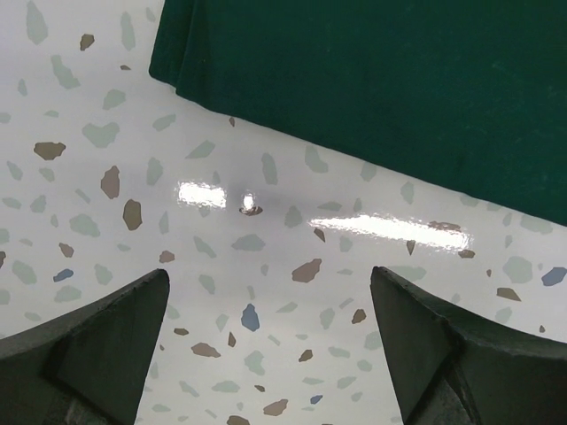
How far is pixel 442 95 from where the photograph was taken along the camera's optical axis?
0.185 meters

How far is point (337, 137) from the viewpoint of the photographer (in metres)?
0.194

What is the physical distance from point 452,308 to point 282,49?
15.0cm

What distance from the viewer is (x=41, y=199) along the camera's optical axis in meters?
0.214

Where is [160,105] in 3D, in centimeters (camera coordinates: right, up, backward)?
(-7.3, 6.2, -19.4)

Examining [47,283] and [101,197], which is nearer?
[101,197]

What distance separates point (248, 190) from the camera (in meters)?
0.208

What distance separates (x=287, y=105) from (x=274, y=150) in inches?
1.02

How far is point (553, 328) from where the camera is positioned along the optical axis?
23.0 centimetres

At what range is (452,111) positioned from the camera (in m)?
0.187

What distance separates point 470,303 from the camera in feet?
0.742

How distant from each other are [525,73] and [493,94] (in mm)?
18

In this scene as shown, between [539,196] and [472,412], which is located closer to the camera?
[472,412]

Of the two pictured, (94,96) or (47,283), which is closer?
(94,96)

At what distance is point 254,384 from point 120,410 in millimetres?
168

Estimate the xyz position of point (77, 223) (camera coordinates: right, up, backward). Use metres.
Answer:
(-0.135, -0.005, -0.219)

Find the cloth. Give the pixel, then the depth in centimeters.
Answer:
[400, 80], 18.4 centimeters

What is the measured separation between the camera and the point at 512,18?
0.566 feet
